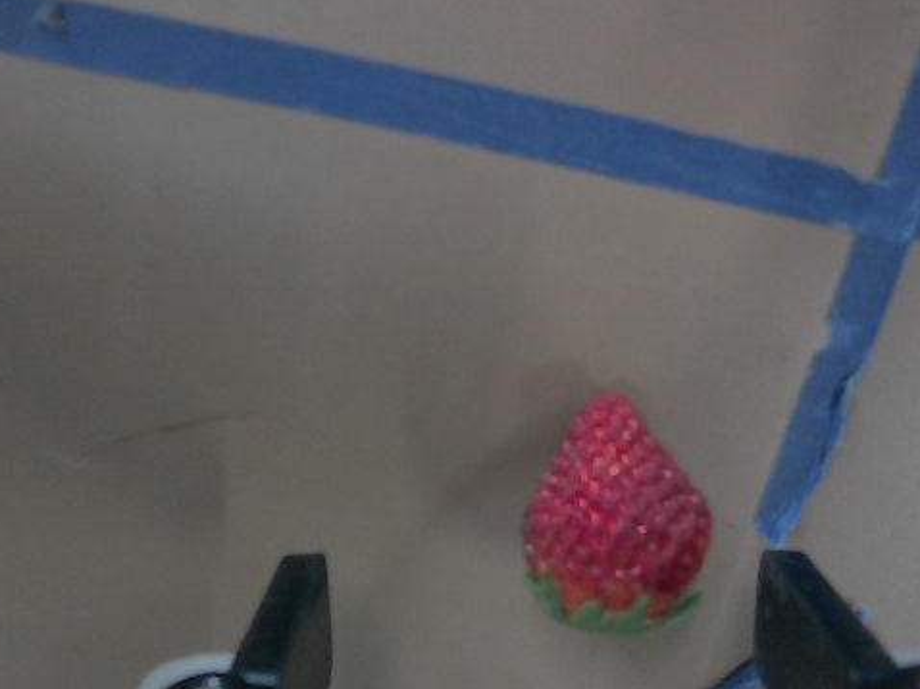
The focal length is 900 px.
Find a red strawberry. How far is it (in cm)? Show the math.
Location: (618, 518)
Opposite edges: (554, 461), (672, 615)
Apparent size = √((672 − 554)² + (615 − 461)²) = 194 px
True size ≈ 3.0 cm
Depth = focal length × true size ÷ apparent size = 900 × 3.0 ÷ 194 = 13.9 cm
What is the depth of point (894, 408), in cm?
15.8
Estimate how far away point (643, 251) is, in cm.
14.9
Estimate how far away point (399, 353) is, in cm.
15.3
